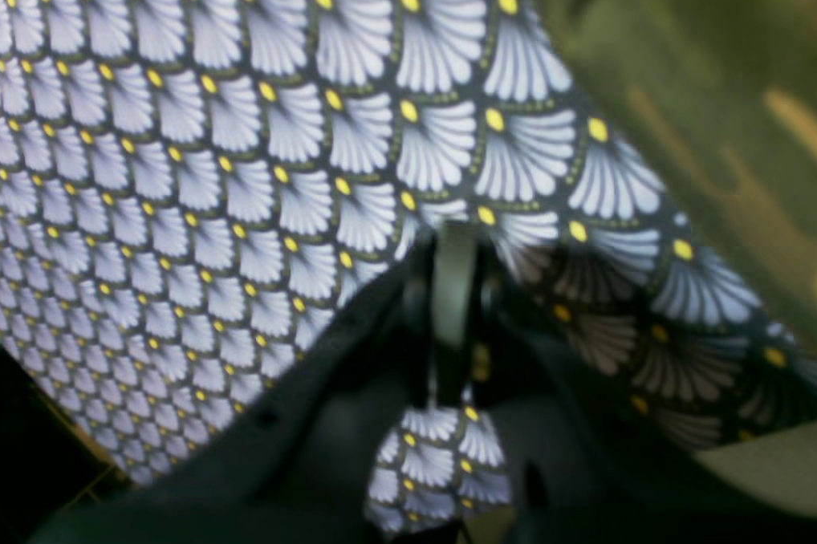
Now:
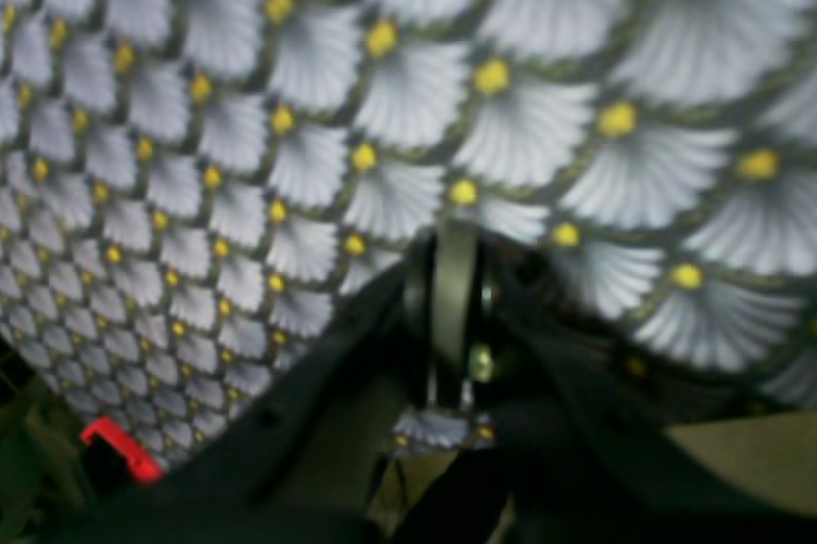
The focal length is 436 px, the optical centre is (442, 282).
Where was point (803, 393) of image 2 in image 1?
hidden
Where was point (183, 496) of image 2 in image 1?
on the gripper
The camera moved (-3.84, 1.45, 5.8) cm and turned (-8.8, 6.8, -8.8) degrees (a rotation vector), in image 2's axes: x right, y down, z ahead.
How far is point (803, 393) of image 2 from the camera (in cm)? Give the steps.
In image 1: hidden, so can't triangulate
Depth ≈ 9.6 cm
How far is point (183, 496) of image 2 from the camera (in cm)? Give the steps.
In image 1: it moves with the camera, so can't triangulate
Depth ≈ 5.2 cm
